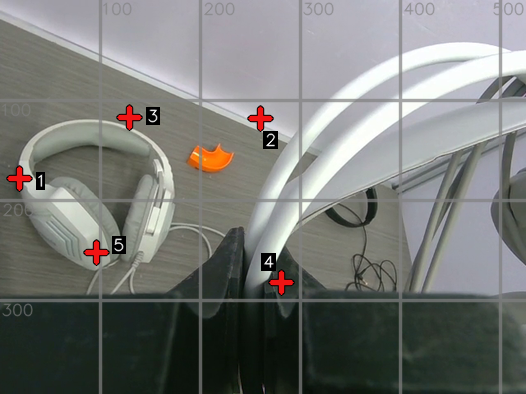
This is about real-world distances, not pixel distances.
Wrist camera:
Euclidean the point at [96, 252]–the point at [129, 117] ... 26.9 cm.
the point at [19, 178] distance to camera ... 39.1 cm.
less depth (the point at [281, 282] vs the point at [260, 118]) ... The point at [281, 282].
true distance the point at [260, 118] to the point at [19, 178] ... 46.4 cm.
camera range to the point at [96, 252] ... 38.1 cm.
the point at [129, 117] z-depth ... 56.8 cm.
